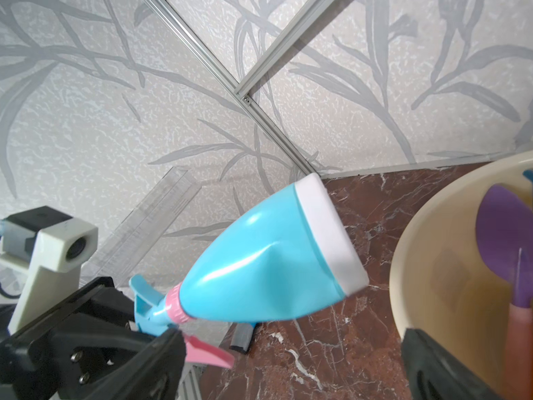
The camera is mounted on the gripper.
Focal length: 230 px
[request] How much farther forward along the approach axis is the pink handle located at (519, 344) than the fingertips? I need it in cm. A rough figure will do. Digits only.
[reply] 8
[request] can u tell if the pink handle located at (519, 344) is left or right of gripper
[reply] right
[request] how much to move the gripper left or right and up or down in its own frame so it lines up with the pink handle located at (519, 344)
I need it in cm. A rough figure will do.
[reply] right: 22, down: 12
